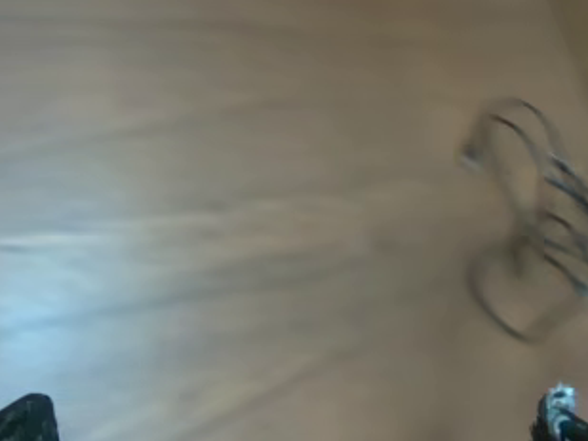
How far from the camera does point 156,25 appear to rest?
2.119 feet

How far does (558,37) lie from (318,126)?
0.569 m

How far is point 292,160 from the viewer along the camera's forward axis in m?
0.679

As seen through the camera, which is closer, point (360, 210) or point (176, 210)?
point (176, 210)

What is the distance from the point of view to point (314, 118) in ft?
2.337

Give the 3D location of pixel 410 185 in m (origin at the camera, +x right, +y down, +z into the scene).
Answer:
(0.142, -0.043, 0.754)

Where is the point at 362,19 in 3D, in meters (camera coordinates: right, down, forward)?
(0.090, -0.263, 0.806)

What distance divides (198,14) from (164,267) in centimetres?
29.0

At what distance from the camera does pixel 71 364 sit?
1.656ft

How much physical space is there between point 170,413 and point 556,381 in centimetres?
50.3

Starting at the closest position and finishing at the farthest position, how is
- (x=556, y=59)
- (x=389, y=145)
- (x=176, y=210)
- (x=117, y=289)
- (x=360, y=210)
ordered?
1. (x=117, y=289)
2. (x=176, y=210)
3. (x=360, y=210)
4. (x=389, y=145)
5. (x=556, y=59)

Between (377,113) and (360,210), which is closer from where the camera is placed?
(360,210)

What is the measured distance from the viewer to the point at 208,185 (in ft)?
2.027

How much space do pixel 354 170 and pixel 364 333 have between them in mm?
189

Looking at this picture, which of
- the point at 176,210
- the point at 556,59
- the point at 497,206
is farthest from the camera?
the point at 556,59

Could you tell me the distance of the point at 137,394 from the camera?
0.523 metres

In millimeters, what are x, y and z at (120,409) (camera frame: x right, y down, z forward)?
(-143, 156, 513)

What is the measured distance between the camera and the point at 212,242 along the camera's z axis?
0.601 metres

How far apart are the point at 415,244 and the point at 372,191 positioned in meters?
0.082

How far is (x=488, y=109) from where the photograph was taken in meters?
0.879

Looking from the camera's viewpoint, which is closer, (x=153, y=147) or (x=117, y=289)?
(x=117, y=289)

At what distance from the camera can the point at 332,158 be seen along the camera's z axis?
27.83 inches

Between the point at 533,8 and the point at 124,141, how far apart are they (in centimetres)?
76.8
